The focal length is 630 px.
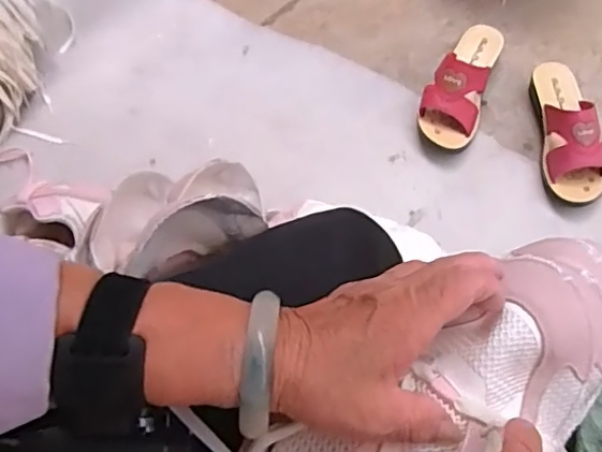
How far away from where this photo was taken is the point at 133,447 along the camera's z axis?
0.958ft

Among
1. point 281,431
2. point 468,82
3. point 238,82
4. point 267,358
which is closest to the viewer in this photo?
point 267,358

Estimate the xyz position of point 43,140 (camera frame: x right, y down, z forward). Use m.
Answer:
(-0.370, -0.126, 0.948)

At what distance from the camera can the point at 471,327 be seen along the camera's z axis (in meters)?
0.351

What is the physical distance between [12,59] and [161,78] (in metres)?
0.204

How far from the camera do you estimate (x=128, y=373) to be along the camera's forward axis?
0.895 ft

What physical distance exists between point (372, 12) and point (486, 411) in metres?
0.814

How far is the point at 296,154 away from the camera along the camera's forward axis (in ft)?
2.949

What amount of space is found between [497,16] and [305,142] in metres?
0.376

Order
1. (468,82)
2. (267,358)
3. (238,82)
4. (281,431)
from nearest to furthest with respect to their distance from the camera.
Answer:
(267,358)
(281,431)
(468,82)
(238,82)

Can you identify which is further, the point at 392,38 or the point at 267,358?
the point at 392,38

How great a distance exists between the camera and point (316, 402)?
0.913 ft

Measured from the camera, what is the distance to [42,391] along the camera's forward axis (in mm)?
272

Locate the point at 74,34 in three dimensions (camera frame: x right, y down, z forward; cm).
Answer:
(-35.7, -30.5, 102.7)

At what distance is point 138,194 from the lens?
0.547 m

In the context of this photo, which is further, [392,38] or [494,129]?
[392,38]

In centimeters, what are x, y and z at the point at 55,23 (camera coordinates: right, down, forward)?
(-38.6, -32.3, 102.7)

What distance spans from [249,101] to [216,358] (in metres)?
0.702

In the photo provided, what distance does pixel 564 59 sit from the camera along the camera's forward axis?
91.8cm

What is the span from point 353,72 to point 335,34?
0.110m

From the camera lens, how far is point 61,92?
0.997m

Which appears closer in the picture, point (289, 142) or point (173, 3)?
point (289, 142)

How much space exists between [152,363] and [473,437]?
16.2 cm
